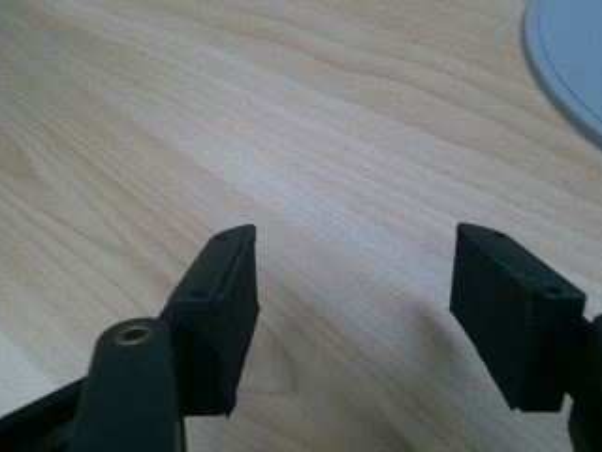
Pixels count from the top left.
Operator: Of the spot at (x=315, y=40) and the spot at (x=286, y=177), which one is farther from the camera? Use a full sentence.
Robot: Of the spot at (x=286, y=177) and the spot at (x=315, y=40), the more remote from the camera is the spot at (x=315, y=40).
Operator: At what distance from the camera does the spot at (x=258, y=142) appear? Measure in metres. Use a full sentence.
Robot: The spot at (x=258, y=142) has a depth from the camera of 0.155 m.
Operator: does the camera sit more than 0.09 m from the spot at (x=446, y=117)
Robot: Yep
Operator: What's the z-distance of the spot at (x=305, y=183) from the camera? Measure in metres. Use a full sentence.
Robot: The spot at (x=305, y=183) has a depth from the camera of 0.145 m.
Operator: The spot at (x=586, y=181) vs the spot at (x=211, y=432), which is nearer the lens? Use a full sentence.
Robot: Depth-wise, of the spot at (x=586, y=181) and the spot at (x=211, y=432), the nearer is the spot at (x=211, y=432).
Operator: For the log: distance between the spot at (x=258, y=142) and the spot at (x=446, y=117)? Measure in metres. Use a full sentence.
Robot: Going straight from the spot at (x=258, y=142) to the spot at (x=446, y=117) covers 0.073 m.
